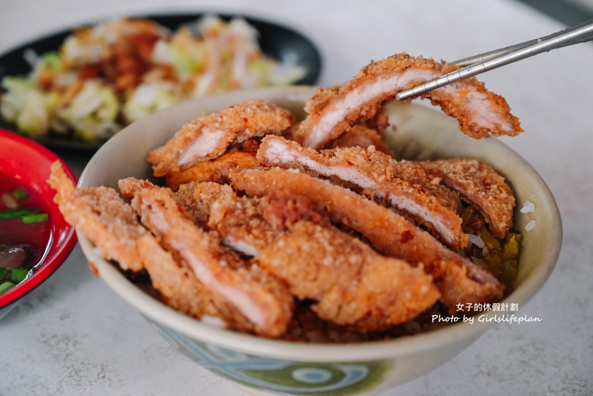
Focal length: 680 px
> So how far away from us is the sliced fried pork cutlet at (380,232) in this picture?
9.2 in
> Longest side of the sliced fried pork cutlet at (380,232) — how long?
4.0 in
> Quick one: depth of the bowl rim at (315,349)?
7.7 in
